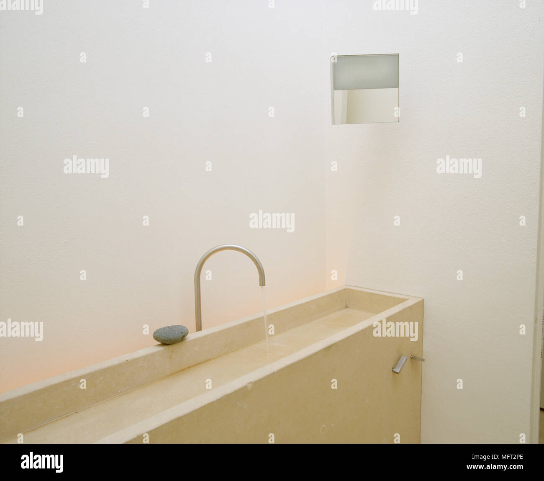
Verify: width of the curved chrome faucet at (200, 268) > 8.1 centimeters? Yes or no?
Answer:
yes
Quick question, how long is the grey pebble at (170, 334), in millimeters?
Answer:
101
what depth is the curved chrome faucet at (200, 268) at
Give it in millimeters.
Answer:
1585
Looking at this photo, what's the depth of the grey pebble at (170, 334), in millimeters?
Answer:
1447
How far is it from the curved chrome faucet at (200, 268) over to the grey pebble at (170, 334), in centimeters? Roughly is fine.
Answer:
23
